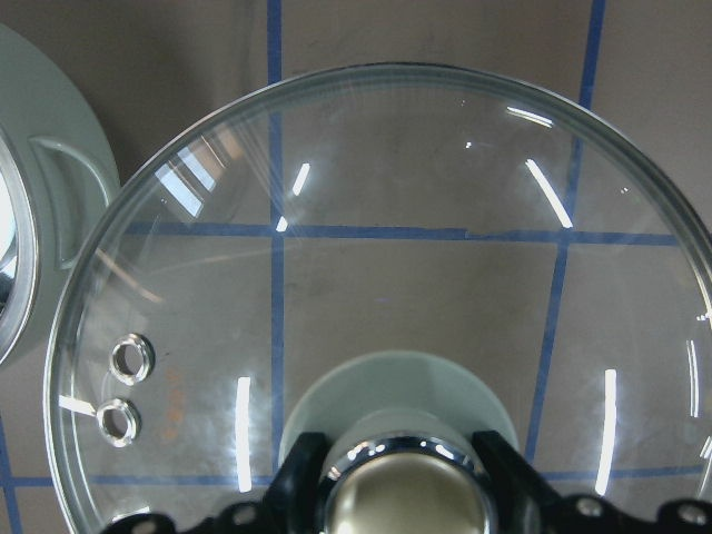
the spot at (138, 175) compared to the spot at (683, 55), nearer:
the spot at (138, 175)
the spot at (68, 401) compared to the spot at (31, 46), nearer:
the spot at (68, 401)
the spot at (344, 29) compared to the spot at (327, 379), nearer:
the spot at (327, 379)
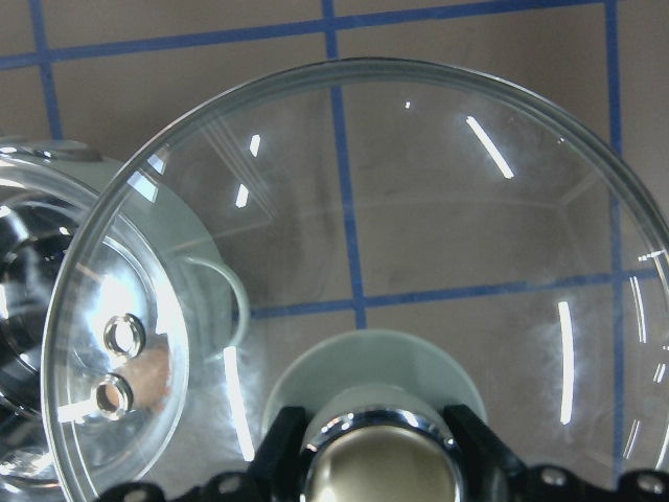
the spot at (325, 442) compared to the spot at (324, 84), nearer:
the spot at (325, 442)
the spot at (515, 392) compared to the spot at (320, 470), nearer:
the spot at (320, 470)
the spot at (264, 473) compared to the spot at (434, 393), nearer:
the spot at (264, 473)
